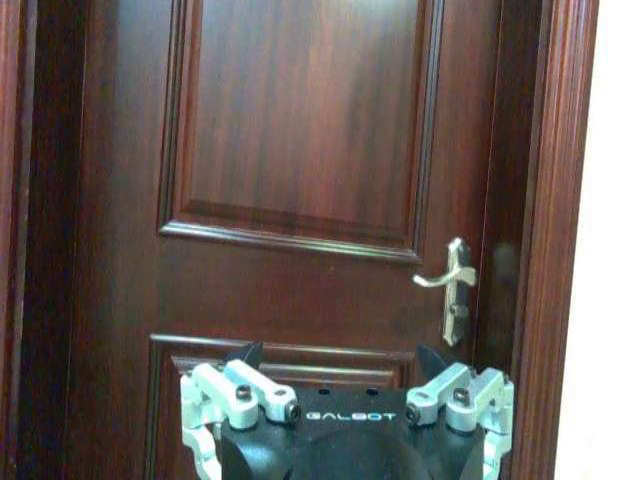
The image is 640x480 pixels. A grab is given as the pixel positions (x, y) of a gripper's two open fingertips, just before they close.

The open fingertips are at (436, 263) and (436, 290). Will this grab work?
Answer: Yes

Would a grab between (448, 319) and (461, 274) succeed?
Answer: No

